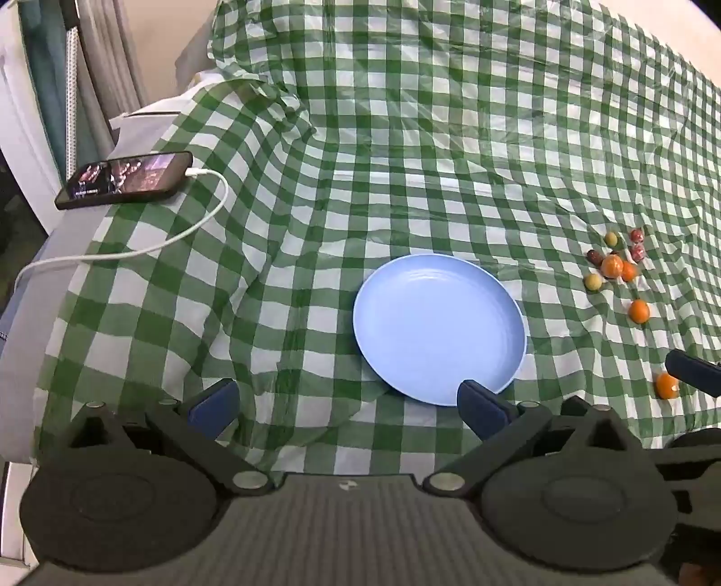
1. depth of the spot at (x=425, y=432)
roughly 309 mm
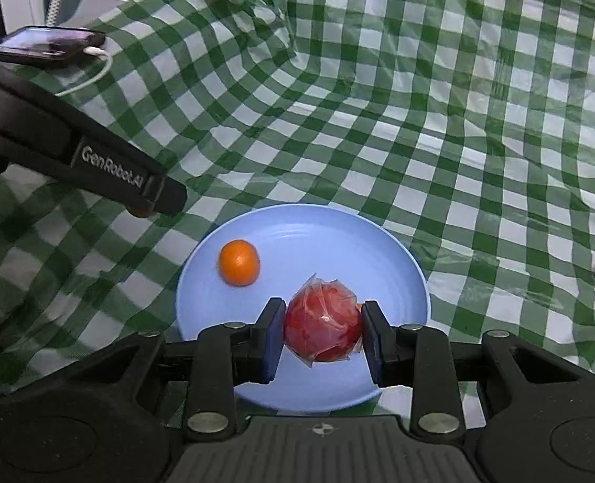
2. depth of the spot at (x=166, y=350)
roughly 94 mm
